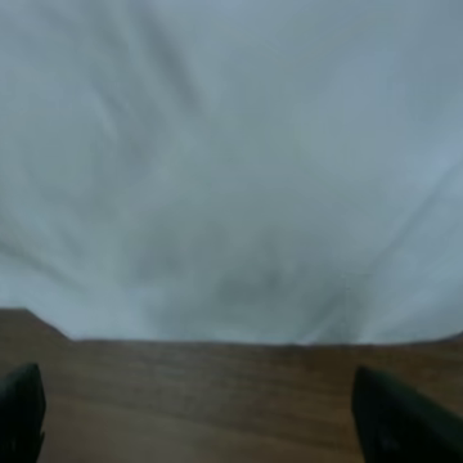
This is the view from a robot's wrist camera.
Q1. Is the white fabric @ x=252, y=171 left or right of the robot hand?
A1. right

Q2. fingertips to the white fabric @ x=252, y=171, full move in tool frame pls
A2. right by 1.2 cm / up by 4.0 cm / forward by 3.3 cm

